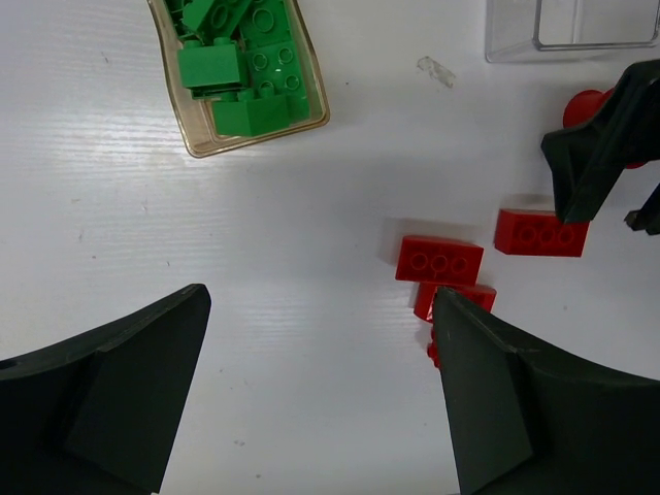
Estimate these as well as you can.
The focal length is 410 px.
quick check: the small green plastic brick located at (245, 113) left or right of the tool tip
left
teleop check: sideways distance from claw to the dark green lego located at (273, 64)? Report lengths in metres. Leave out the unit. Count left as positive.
0.030
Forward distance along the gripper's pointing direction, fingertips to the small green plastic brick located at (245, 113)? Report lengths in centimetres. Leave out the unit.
11.6
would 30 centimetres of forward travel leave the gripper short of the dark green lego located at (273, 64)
nope
